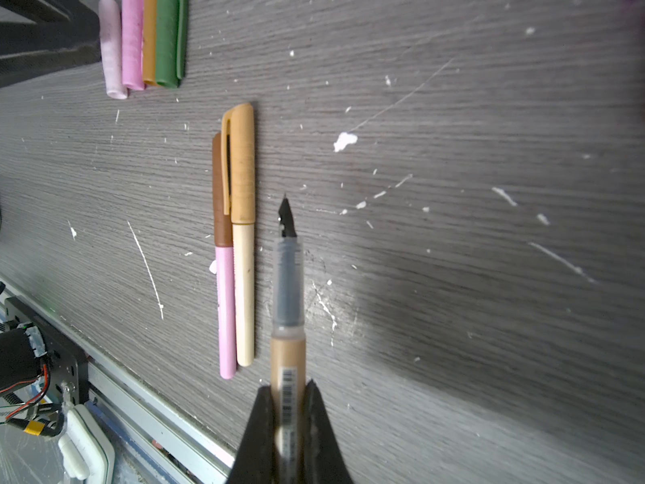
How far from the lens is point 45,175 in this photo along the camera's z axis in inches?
9.70

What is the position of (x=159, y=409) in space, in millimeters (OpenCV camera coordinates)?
(-135, 130, 208)

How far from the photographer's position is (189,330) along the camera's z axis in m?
0.184

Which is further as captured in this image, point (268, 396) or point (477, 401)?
point (477, 401)

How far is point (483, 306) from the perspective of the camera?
0.114 m

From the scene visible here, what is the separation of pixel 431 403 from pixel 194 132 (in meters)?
0.186

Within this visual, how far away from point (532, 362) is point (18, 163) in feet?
1.558

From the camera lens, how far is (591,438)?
106 millimetres

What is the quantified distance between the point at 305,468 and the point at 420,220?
0.299 ft

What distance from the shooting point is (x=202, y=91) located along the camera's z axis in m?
0.155

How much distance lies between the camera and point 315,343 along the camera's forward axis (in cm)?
14.4

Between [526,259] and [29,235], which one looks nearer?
[526,259]

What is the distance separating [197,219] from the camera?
168mm

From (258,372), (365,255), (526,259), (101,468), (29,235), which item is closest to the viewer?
(526,259)

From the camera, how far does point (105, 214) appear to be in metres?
0.211

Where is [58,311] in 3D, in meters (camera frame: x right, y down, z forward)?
(-0.301, 0.074, 0.271)

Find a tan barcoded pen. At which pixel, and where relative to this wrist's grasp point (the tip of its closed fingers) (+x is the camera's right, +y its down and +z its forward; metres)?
(288,352), offset (0.003, -0.019, -0.010)
